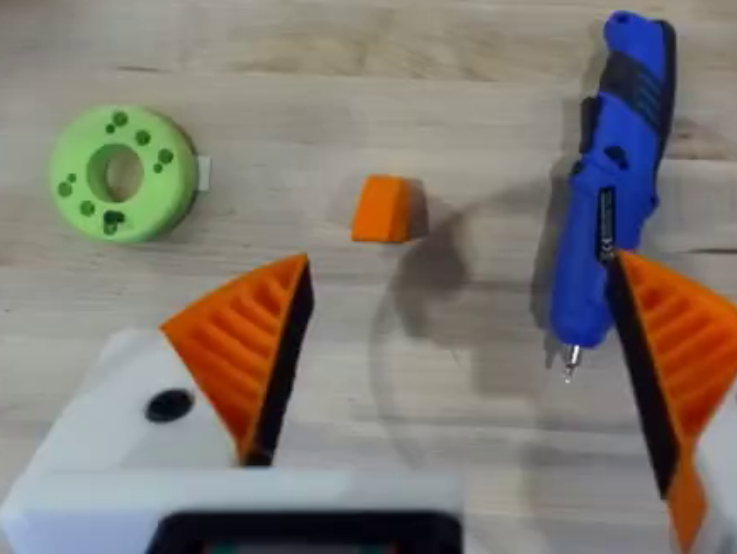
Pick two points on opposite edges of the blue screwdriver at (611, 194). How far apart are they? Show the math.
Real size ≈ 20.0 cm
Edge pixels: (583, 347), (645, 18)
Size in the image = √((645 − 583)² + (347 − 18)²) = 335 px
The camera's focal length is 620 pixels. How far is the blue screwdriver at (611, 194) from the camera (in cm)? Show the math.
Distance from the camera = focal length × real size ÷ size in the image = 620 × 20.0 ÷ 335 = 37.0 cm
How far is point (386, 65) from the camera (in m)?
0.412
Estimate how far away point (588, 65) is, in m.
0.408
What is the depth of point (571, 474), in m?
0.405
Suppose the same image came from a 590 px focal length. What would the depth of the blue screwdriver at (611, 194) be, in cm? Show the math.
Distance from the camera = focal length × real size ÷ size in the image = 590 × 20.0 ÷ 335 = 35.2 cm
